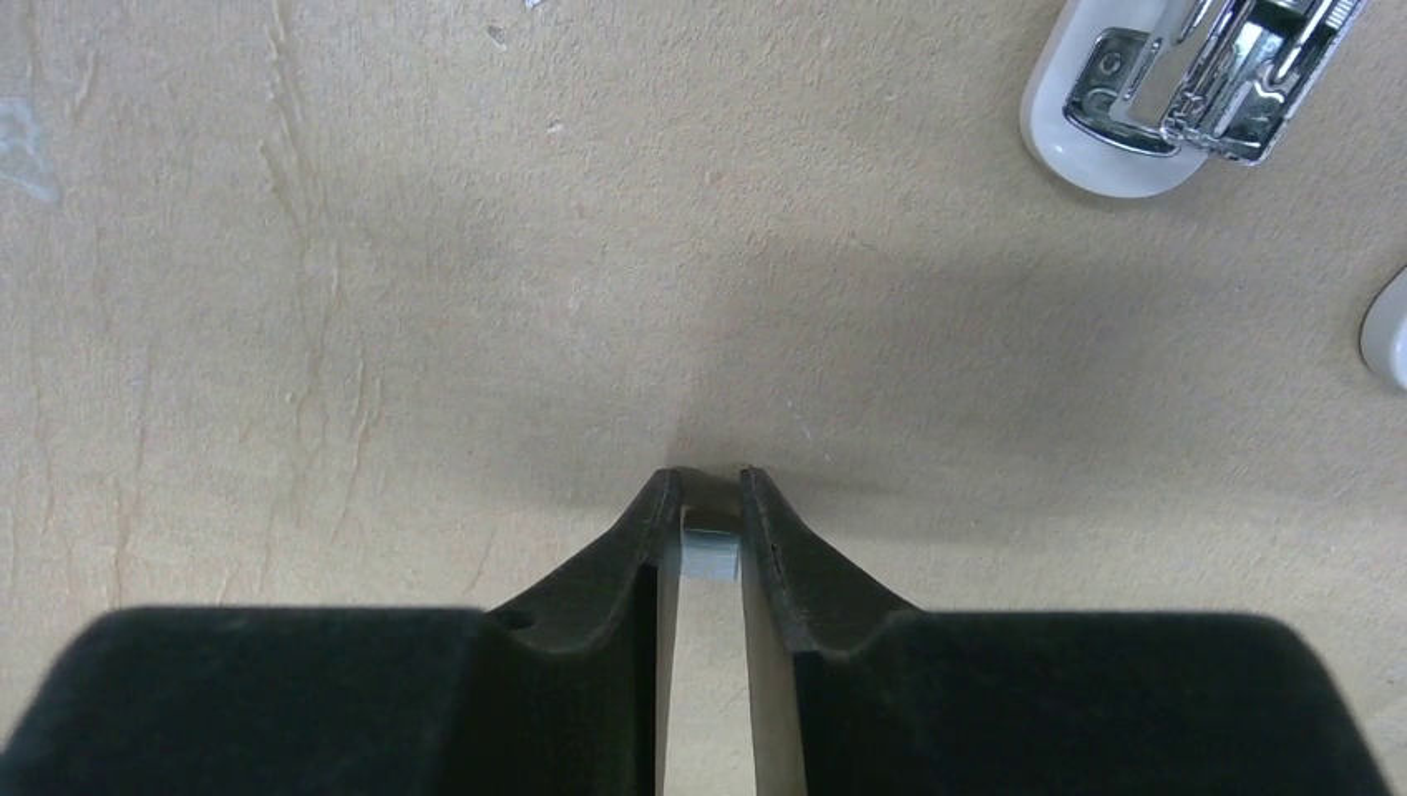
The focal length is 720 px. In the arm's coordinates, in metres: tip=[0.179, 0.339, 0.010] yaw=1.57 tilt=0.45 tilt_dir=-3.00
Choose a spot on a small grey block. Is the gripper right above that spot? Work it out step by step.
Small grey block: pixel (710, 549)
Going straight down, the gripper lands at: (710, 477)
Gap right in the picture ≈ 0.000 m
Gap up in the picture ≈ -0.016 m
Picture right, in the arm's axes = (cos(yaw), sin(yaw)) = (cos(1.57), sin(1.57)) = (0.001, 1.000)
Picture up, in the arm's axes = (-sin(yaw), cos(yaw)) = (-1.000, 0.001)
Move = gap right × picture right + gap up × picture up = 0.000 × (0.001, 1.000) + (-0.016) × (-1.000, 0.001) = (0.016, 0.000) m
Goal = tip + move = (0.179, 0.339) + (0.016, 0.000) = (0.195, 0.339) m
Distance to move = √(0.016² + 0.000²) = 0.016 m
Lined up (within 0.02 m)? 0.016 < 0.02, so yes
